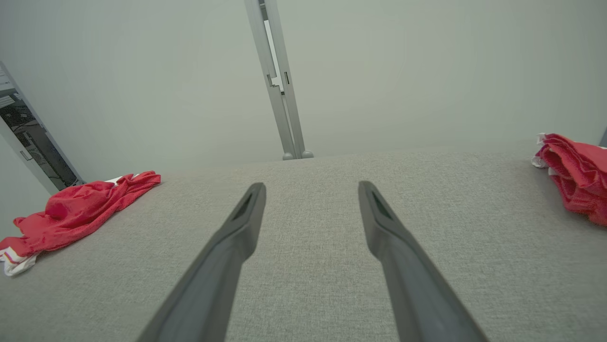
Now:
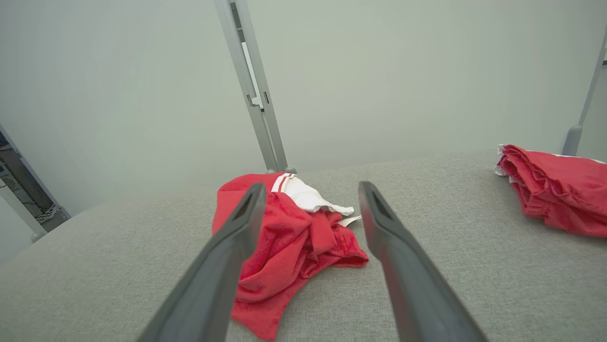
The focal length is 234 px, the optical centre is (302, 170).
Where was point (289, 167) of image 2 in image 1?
[306, 151]
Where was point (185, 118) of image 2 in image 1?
[204, 97]
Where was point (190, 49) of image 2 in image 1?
[211, 26]
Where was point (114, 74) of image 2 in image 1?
[135, 51]
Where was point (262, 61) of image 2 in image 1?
[284, 39]
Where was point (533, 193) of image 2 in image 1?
[580, 185]
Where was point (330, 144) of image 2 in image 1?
[350, 129]
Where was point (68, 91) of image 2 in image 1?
[91, 68]
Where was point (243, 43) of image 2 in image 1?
[266, 22]
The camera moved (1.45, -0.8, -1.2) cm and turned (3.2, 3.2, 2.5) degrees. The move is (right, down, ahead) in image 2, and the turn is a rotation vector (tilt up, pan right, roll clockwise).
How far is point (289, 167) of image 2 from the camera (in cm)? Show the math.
Same point in image 1: (306, 151)
Lens distortion: small
Without the rotation = (306, 151) rotated by (-3.2, -3.2, -2.5) degrees = (292, 164)
Disparity in x = 292 - 289 = 3 px, too small to triangulate
Estimated depth ~ 81.4 cm
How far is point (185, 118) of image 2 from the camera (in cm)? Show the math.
Same point in image 1: (204, 97)
Lens distortion: small
Without the rotation = (204, 97) rotated by (-3.2, -3.2, -2.5) degrees = (187, 114)
Disparity in y = 114 - 118 = -4 px, too small to triangulate
Estimated depth ~ 76.4 cm
